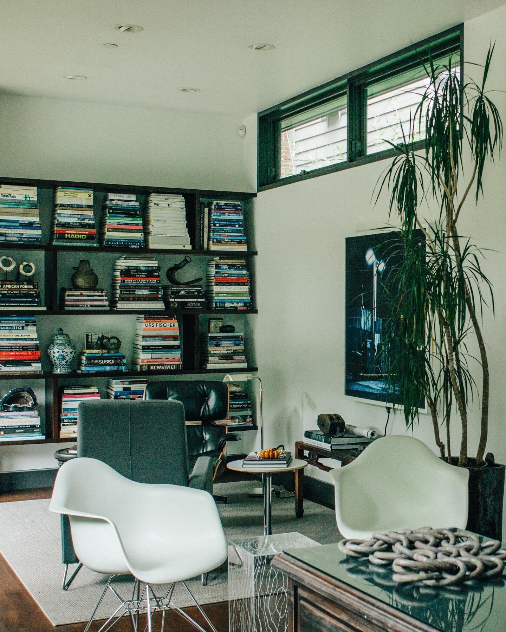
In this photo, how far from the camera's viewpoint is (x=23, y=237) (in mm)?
5844

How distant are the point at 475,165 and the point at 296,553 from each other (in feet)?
7.66

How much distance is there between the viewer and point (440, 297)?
3.62 m

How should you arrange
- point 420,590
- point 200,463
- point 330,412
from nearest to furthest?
1. point 420,590
2. point 200,463
3. point 330,412

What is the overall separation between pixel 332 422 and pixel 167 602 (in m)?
1.81

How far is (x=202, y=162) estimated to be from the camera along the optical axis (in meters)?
6.73

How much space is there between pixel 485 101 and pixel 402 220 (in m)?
0.91

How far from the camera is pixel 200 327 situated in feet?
22.2

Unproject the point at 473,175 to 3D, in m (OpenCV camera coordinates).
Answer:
(1.10, -0.70, 3.80)

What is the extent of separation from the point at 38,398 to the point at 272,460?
240 centimetres

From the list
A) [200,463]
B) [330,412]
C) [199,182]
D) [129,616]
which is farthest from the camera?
[199,182]

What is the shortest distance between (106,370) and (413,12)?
138 inches

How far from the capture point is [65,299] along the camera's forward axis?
600 centimetres

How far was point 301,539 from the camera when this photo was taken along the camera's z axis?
3.42 m

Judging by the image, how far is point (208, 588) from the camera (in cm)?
389

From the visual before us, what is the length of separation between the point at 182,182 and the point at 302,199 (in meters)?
1.25

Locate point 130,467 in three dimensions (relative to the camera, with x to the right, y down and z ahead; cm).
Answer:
(-58, 72, 363)

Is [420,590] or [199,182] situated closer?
[420,590]

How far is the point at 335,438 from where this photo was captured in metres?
4.92

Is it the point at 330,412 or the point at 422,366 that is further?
the point at 330,412

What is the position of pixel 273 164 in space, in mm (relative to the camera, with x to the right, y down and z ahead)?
(173, -1296, 6527)

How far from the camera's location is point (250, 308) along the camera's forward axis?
21.8ft

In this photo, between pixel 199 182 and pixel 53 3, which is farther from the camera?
pixel 199 182
